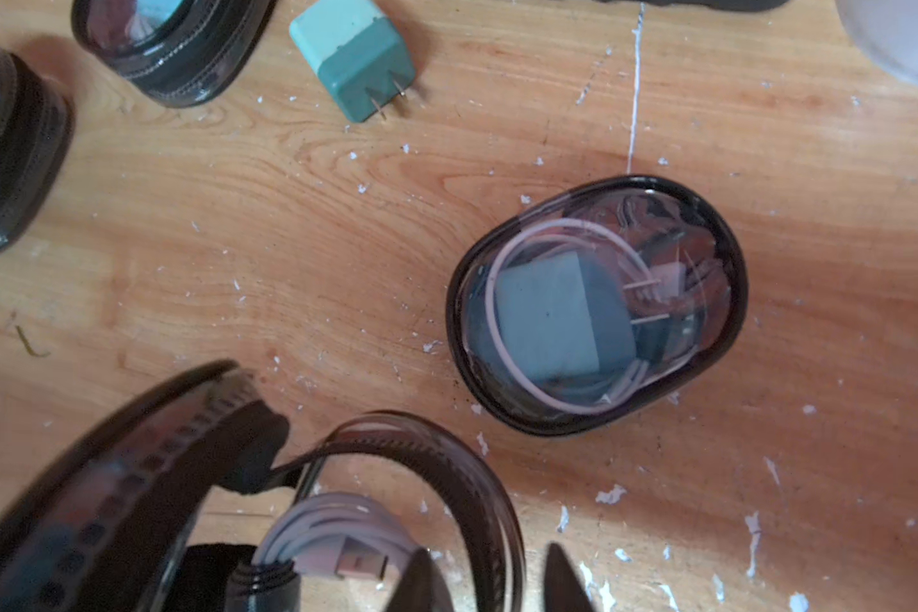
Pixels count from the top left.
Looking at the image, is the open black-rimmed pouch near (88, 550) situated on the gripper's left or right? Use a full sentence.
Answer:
To grasp the open black-rimmed pouch near (88, 550), the jaws have to slide left.
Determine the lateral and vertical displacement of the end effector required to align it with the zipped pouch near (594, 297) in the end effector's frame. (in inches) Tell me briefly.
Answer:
You'd move 1.4 inches to the right and 1.1 inches up.
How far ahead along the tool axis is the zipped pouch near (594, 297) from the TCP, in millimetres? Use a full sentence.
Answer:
For the fingertips to be even with the zipped pouch near (594, 297), the arm must advance 77 millimetres.
